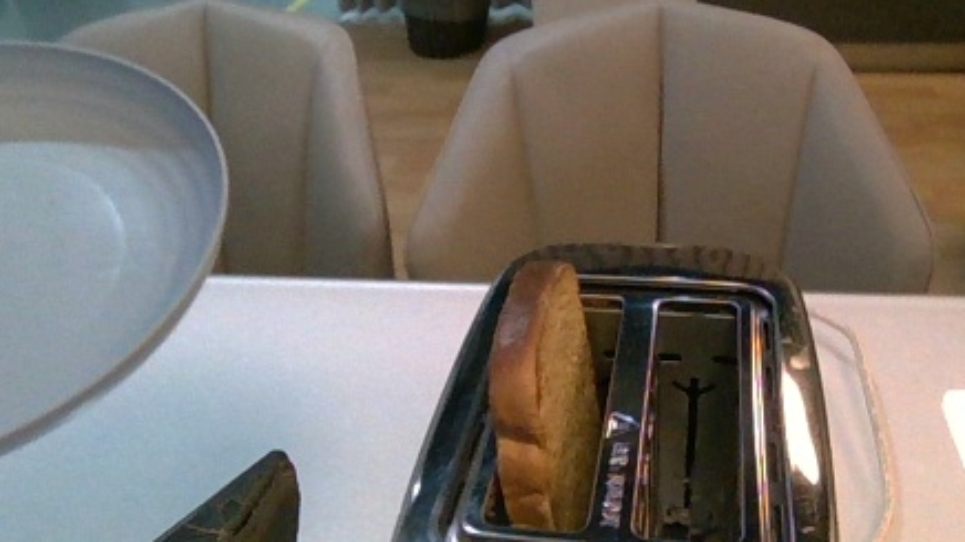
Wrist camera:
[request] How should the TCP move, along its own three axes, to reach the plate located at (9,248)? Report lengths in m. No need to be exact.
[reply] Left by 0.22m, then down by 0.08m, then forward by 0.21m.
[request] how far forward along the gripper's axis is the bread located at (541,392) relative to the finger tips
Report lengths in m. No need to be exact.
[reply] 0.19m.
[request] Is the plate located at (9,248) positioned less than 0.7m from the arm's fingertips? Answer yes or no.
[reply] Yes.
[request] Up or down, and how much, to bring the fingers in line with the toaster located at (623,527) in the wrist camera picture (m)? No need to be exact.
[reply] Down by 0.16m.
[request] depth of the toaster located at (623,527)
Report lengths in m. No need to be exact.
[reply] 0.31m.
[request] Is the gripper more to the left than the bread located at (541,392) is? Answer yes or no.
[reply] No.
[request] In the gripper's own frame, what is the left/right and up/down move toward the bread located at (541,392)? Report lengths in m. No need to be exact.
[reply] Left by 0.03m, then down by 0.13m.
